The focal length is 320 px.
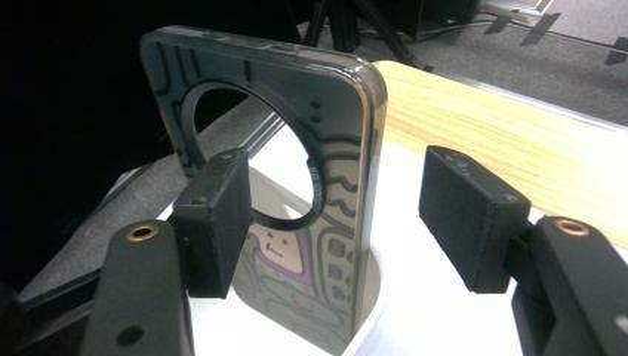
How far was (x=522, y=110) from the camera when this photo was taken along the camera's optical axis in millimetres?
273

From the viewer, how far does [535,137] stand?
25.6 centimetres

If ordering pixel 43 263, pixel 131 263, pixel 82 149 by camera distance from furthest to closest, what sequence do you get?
pixel 43 263 → pixel 82 149 → pixel 131 263

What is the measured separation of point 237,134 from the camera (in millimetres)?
1166

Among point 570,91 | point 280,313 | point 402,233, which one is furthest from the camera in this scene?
point 570,91

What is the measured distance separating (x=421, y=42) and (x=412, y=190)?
1.282 meters

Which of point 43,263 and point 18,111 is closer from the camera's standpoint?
point 18,111

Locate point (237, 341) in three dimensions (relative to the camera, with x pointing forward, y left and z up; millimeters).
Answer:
(198, 47, -101)

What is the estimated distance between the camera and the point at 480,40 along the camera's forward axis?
4.128 ft

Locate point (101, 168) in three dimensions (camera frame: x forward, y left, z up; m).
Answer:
(0.954, 0.632, 0.028)

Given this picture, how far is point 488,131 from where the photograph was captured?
26.8 cm

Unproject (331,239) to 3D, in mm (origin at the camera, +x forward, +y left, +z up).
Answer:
(97, -5, -19)

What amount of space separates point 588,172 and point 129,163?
109.7 cm

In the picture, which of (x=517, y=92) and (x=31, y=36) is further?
(x=517, y=92)

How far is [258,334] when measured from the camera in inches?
7.78

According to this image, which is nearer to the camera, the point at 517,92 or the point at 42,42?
the point at 42,42

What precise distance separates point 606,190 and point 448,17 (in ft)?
4.269

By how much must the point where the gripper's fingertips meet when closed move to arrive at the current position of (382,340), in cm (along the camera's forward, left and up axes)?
(7.3, -3.1, -8.7)

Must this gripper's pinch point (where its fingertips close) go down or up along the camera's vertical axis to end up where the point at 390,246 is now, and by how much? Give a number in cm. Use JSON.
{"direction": "down", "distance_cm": 3.9}

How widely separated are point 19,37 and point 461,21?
55.27 inches

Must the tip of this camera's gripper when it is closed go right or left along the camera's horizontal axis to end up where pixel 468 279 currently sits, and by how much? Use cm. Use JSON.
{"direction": "right", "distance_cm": 3.2}

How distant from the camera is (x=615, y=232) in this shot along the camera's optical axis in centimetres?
20.9

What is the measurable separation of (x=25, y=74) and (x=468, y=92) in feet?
2.983

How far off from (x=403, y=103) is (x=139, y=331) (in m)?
0.292

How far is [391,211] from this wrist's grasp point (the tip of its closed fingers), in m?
0.124

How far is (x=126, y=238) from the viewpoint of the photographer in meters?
0.070

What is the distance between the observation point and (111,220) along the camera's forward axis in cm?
110.3
